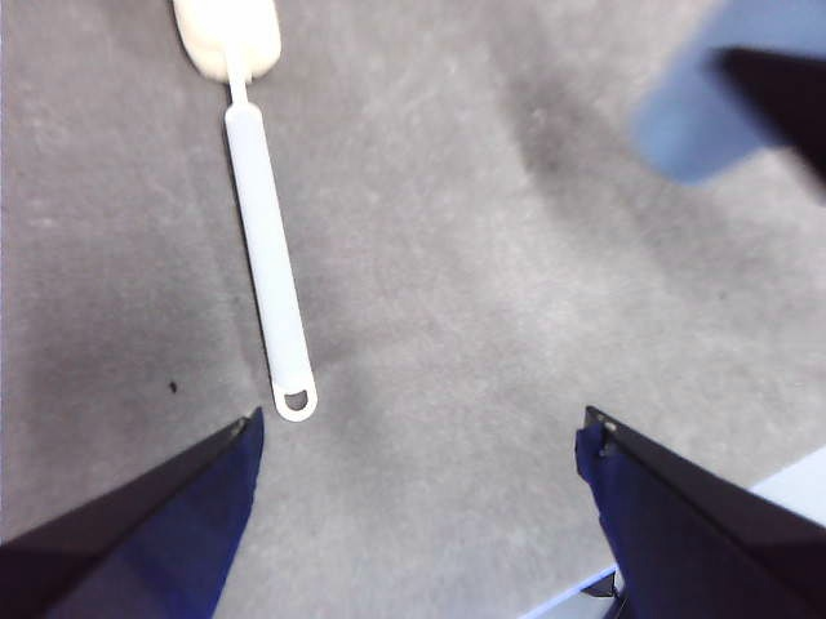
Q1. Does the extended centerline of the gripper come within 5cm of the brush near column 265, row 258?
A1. no

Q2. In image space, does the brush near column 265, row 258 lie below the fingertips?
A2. no

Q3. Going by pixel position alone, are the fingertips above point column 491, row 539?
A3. yes

